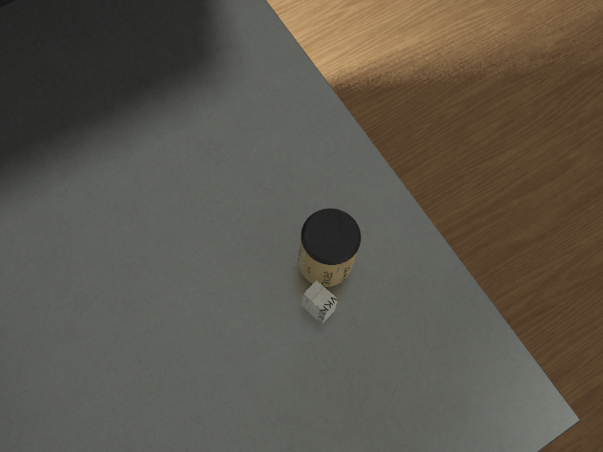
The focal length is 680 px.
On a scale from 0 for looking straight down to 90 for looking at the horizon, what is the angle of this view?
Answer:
~20 degrees
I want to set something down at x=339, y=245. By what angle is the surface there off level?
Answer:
~0 degrees
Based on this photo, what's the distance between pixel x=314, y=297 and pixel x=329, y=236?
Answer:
~8.3 cm
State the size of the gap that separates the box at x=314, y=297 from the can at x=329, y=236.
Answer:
~1.0 cm
